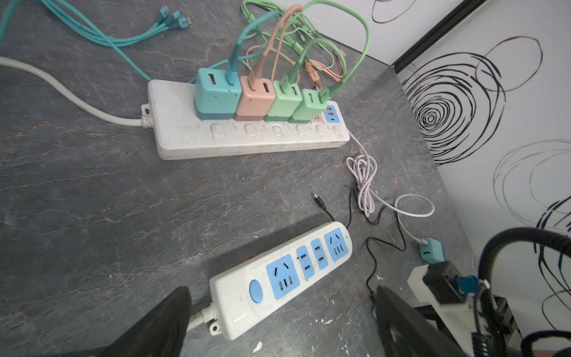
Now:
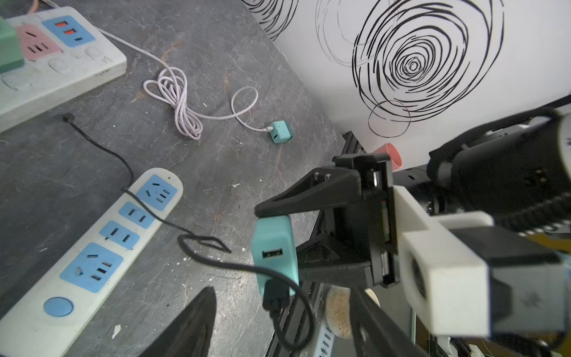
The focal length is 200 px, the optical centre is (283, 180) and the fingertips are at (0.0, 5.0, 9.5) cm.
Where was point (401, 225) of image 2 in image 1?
out of view
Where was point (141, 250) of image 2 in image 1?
[310, 286]
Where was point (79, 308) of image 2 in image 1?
[263, 304]
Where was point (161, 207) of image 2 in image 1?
[334, 258]
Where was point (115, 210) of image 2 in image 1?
[309, 239]
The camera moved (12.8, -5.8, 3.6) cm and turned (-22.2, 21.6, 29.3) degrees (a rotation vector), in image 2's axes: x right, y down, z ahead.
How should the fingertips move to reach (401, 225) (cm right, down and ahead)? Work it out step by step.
In image 1: out of view, so can't triangulate
Depth by eye ≈ 14.1 cm
Right of the camera ≈ 8.3 cm
Down from the camera ≈ 3.0 cm
From the fingertips = (right, down, depth) - fingertips = (8.3, 3.0, 14.1) - (0.0, 5.0, 9.5) = (8.3, -2.0, 4.6) cm
Between the fingers? no
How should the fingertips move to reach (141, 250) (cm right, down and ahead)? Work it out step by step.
In image 1: (310, 286)
Lens distortion: small
With the camera's turn undone = (310, 286) rotated by (22.2, -21.6, -29.3) degrees = (262, 196)
Parallax in x = 262 - 141 = 121 px
Pixels from centre = 262 - 283 = -21 px
Depth = (focal length × move right - pixels from centre × move ahead) / parallax = (200 × 12.8 - (-21) × 3.6) / 121 = (2560 - (-75.6)) / 121 = 2635.6 / 121 = 21.8 cm
Right of the camera ≈ -15.5 cm
Down from the camera ≈ 7.2 cm
From the fingertips = (right, down, depth) - fingertips = (-15.5, 7.2, 21.8) - (0.0, 5.0, 9.5) = (-15.5, 2.2, 12.3) cm
Between the fingers? no
